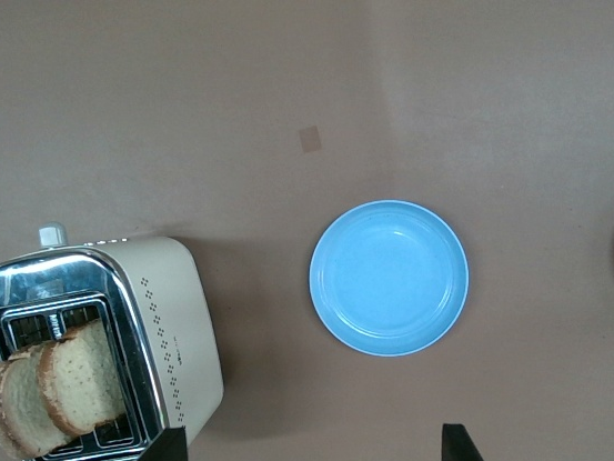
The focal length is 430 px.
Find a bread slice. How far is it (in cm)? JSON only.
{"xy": [78, 377], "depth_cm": 38.9}
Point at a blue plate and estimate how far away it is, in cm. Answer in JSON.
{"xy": [389, 272], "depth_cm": 55.2}
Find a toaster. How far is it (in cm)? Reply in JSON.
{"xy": [134, 283], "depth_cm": 40.7}
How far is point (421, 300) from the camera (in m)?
0.555
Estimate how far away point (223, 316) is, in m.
0.577
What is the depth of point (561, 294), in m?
0.557
